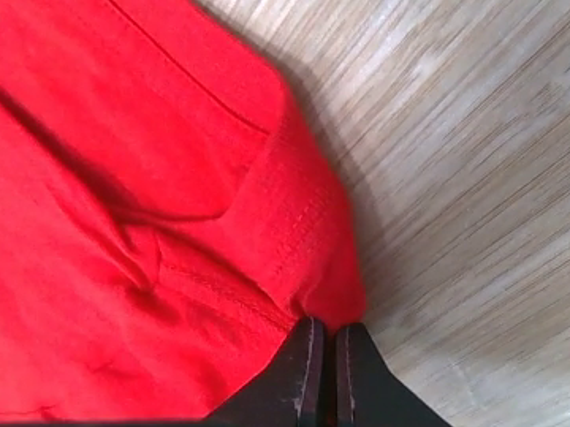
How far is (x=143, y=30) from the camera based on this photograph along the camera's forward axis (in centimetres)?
15.1

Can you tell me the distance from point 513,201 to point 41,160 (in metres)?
0.134

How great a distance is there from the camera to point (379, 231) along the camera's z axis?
0.449ft

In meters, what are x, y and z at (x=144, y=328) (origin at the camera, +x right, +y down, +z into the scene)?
(-0.040, 0.033, 0.182)

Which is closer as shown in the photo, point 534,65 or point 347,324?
point 534,65

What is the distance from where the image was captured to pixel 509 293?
0.124 meters

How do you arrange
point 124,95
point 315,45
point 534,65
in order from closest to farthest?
point 534,65, point 315,45, point 124,95

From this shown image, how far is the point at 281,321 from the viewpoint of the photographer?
0.508ft

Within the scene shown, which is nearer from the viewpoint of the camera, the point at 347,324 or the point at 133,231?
the point at 347,324

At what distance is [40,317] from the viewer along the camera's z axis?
0.726 feet

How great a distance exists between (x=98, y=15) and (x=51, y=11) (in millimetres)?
16

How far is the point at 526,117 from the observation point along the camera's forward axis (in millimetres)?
110

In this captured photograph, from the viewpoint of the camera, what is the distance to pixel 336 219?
0.440ft

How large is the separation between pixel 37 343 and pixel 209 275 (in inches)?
3.88

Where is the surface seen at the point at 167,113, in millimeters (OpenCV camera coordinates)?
(-28, -24, 157)

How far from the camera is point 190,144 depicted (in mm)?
156

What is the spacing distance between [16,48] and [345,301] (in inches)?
4.48

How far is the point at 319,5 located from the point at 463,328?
7.4 cm

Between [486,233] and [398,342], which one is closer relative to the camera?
[486,233]

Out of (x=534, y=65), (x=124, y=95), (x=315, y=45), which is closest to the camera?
(x=534, y=65)

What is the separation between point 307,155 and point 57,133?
3.37 inches

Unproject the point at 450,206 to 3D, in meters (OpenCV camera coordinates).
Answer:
(0.034, -0.001, 0.125)

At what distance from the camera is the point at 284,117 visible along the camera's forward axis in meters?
0.133
